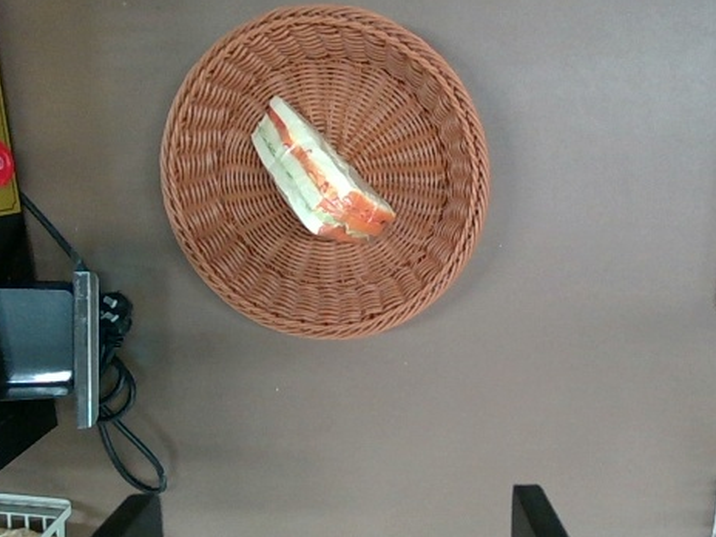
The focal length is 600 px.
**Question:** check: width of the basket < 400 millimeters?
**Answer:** yes

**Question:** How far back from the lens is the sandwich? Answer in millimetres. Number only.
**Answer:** 475

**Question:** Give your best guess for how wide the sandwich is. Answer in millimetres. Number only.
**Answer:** 57

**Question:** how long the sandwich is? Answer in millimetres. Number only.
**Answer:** 142

